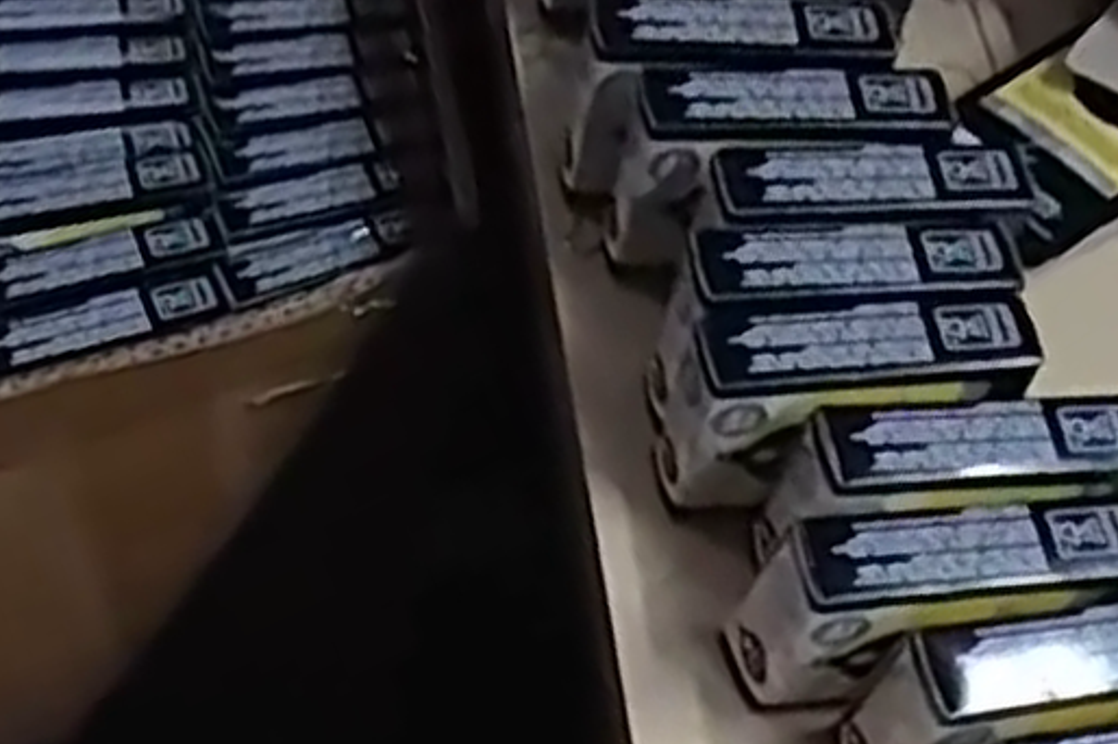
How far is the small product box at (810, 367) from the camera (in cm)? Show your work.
Opposite edges: (647, 396), (1042, 362)
True size: about 8.8 cm
Size in pixels = sqrt((1042 - 647)^2 + (396 - 362)^2) = 396 px
Focal length: about 1530 px
Distance from the camera = focal length * true size / size in pixels = 1530 * 8.8 / 396 = 34.0 cm
